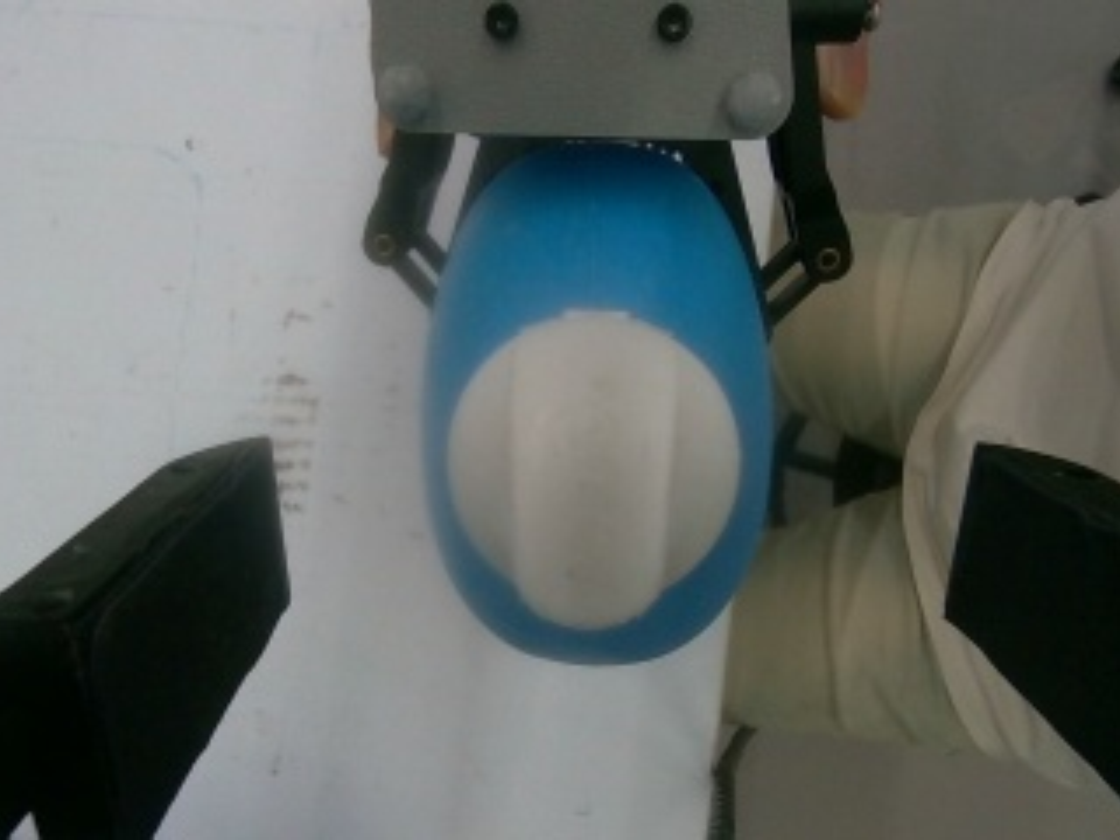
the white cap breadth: 35 mm
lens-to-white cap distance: 87 mm
